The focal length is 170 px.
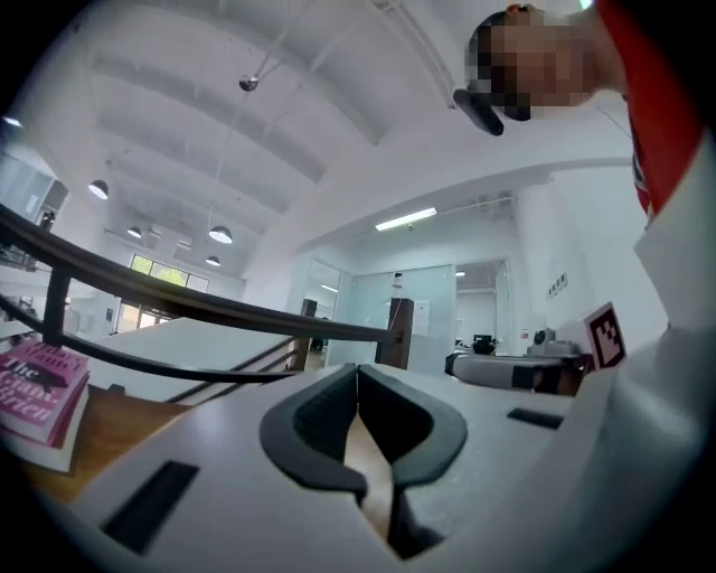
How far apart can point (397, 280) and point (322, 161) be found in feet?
9.79

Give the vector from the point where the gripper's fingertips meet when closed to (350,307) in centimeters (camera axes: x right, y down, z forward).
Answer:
(-18.5, 51.2, 414.2)

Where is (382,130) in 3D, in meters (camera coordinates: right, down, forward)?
(0.376, -2.394, 2.053)

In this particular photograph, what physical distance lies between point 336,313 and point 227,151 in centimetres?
427.8

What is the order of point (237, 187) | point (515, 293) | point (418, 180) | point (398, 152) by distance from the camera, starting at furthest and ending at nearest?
point (237, 187), point (515, 293), point (398, 152), point (418, 180)

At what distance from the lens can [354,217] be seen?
1.97 meters

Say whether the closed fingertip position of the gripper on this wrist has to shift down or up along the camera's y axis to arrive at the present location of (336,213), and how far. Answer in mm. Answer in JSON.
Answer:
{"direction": "up", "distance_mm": 1083}

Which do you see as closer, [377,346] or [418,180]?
[377,346]

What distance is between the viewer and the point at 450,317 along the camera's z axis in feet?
9.15

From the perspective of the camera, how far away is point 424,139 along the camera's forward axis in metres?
1.53

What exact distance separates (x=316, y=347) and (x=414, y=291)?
315.0 centimetres

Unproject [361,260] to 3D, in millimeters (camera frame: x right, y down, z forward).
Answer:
(114, -677, 4539)

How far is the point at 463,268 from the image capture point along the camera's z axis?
9.894 ft

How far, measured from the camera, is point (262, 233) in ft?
16.60

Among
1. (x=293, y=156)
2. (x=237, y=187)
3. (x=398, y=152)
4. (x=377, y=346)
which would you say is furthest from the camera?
(x=237, y=187)

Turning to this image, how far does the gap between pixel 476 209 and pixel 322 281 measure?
377.0cm

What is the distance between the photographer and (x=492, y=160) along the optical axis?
3.171ft

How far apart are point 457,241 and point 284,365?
365.3 cm

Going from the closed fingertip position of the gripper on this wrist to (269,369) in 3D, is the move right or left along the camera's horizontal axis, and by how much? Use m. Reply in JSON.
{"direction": "left", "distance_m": 1.061}

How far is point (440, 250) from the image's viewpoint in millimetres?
3215

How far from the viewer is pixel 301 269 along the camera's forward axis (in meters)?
3.43

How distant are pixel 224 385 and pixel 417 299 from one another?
3.38 metres

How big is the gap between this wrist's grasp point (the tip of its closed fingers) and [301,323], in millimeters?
554

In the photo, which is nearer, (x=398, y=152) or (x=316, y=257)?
(x=398, y=152)

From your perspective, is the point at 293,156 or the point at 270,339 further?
the point at 293,156

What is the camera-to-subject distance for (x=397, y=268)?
376.5cm

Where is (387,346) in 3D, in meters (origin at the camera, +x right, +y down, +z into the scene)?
(0.204, 0.418, 1.100)
